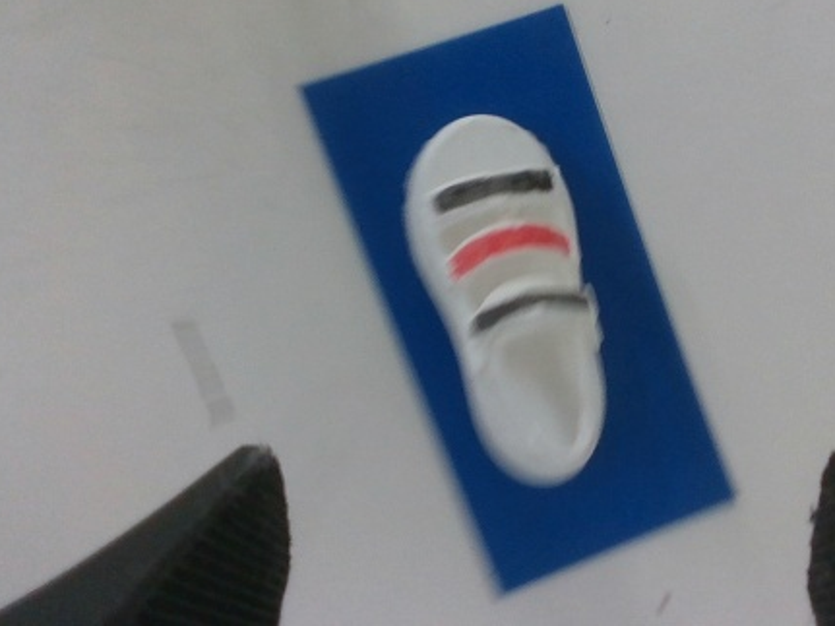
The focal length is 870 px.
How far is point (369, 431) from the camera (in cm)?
30.7
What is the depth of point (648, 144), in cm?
31.9
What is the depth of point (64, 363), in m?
0.293
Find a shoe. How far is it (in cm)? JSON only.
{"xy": [516, 285], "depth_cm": 27.5}
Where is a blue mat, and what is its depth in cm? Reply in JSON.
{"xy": [628, 437], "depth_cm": 31.9}
